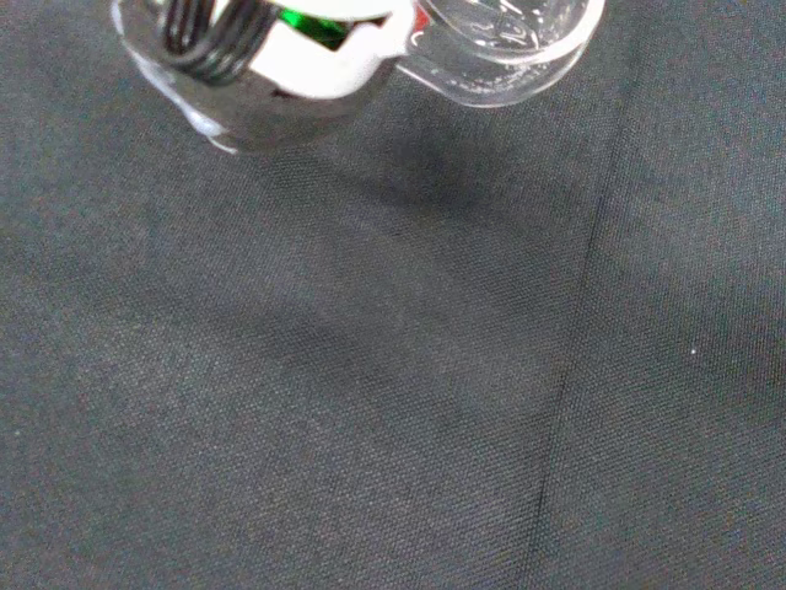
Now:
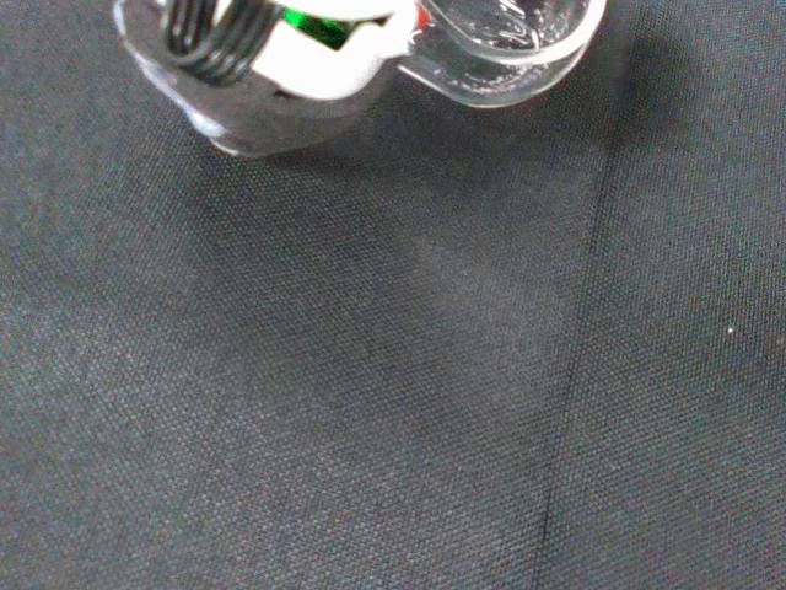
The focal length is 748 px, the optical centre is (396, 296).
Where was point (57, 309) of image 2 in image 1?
[159, 324]
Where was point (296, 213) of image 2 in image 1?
[345, 249]
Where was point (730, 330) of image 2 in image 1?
[693, 351]
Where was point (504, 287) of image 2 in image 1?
[511, 312]
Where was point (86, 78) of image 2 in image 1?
[177, 136]
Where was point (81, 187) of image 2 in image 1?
[175, 226]
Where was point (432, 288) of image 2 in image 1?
[453, 312]
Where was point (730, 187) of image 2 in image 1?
[698, 232]
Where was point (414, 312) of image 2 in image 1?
[438, 332]
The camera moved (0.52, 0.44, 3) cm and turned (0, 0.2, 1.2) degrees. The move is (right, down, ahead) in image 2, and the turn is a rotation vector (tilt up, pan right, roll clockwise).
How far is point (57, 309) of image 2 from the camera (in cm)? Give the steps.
Same point in image 1: (159, 324)
Lens distortion: small
Corrected for the turn = (159, 324) rotated by (0, -0.2, -1.2) degrees = (157, 329)
Shift in x = 157 - 57 = 100 px
Pixels from centre = 157 - 396 = -239 px
Depth = (focal length × move right - pixels from centre × move ahead) / shift = (748 × 0.52 - (-239) × 3) / 100 = (388.96 - (-717)) / 100 = 1105.96 / 100 = 11.1 cm
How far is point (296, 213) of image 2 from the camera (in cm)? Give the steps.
Same point in image 1: (345, 249)
Lens distortion: small
Corrected for the turn = (345, 249) rotated by (0, -0.2, -1.2) degrees = (341, 250)
Shift in x = 341 - 296 = 45 px
Pixels from centre = 341 - 396 = -55 px
Depth = (focal length × move right - pixels from centre × move ahead) / shift = (748 × 0.52 - (-55) × 3) / 45 = (388.96 - (-165)) / 45 = 553.96 / 45 = 12.3 cm
